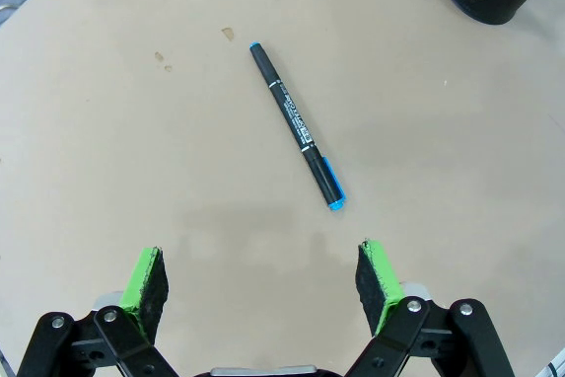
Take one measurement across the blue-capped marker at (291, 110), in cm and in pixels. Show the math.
Real size ≈ 13.2 cm
Endpoints: (257, 42), (340, 208)
Size in the image = √((340 − 257)² + (208 − 42)²) = 186 px
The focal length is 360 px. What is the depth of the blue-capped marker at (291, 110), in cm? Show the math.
Distance from the camera = focal length × real size ÷ size in the image = 360 × 13.2 ÷ 186 = 25.5 cm
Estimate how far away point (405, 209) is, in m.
0.232
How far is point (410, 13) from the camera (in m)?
0.246
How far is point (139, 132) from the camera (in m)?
0.267
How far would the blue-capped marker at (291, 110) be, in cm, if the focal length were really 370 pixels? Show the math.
Distance from the camera = focal length × real size ÷ size in the image = 370 × 13.2 ÷ 186 = 26.3 cm
